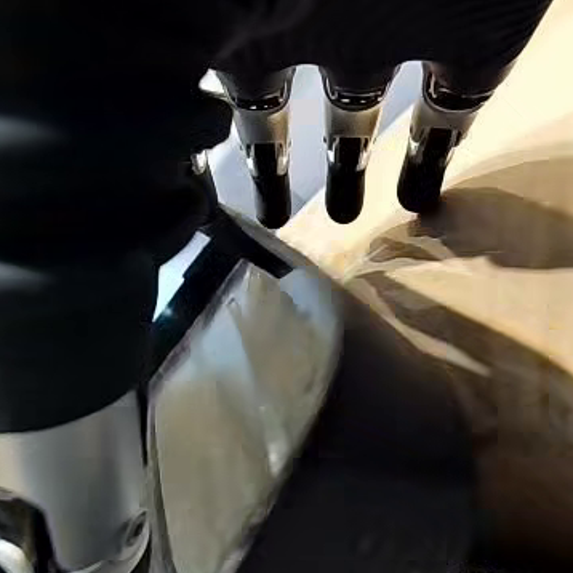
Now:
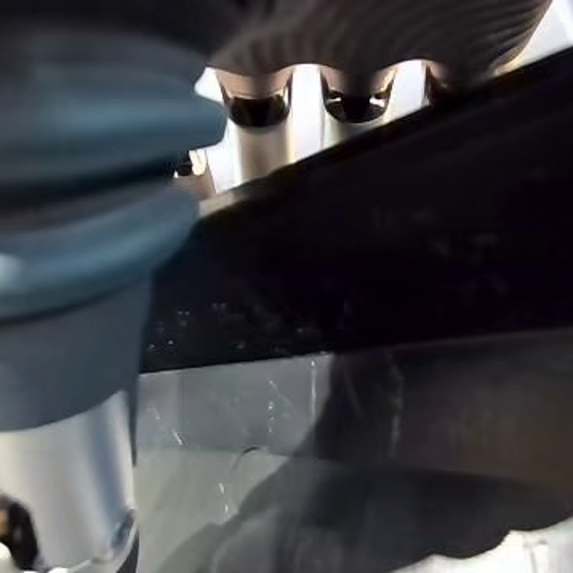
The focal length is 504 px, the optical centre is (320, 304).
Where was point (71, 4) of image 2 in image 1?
on the gripper
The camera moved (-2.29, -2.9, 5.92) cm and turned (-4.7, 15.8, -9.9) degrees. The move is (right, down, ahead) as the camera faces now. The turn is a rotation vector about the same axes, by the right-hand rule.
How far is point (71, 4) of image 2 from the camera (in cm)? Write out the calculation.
In image 1: it moves with the camera, so can't triangulate
Depth ≈ 4.4 cm
